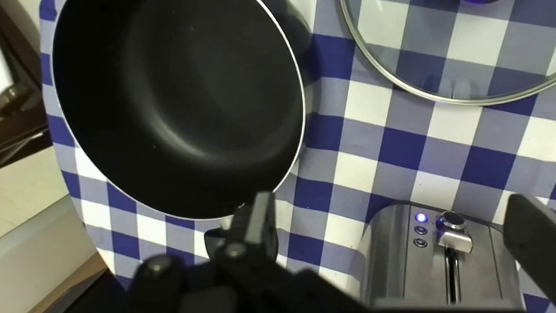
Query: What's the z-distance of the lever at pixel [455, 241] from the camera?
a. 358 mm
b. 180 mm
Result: a
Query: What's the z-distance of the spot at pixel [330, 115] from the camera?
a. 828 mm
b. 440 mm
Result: b
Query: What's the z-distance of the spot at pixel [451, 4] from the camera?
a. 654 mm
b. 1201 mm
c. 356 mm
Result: c
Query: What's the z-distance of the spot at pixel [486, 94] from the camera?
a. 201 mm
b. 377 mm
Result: b
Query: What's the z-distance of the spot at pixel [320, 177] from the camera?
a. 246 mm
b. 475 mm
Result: b
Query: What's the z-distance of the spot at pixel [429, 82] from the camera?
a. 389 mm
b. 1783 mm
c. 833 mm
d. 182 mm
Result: a
